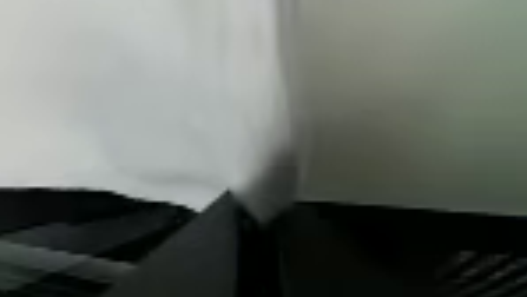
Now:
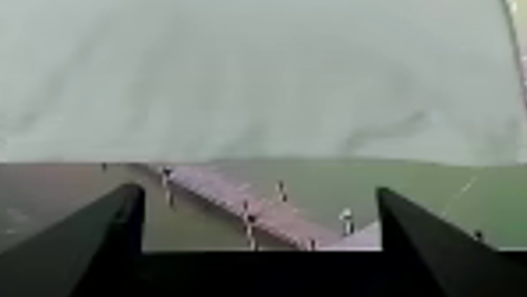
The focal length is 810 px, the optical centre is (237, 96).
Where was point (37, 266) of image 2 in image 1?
on the gripper
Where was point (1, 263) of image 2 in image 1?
on the gripper
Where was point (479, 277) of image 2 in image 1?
on the gripper
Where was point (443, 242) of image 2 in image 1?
on the gripper
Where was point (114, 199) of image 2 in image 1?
on the gripper
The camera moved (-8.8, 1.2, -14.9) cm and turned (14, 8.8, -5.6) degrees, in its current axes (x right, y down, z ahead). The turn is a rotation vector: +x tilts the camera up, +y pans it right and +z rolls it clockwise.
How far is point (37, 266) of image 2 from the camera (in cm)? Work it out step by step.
Match in image 1: it moves with the camera, so can't triangulate
Estimated depth ≈ 12.2 cm
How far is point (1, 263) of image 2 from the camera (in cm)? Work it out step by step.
Match in image 1: it moves with the camera, so can't triangulate
Estimated depth ≈ 12.3 cm
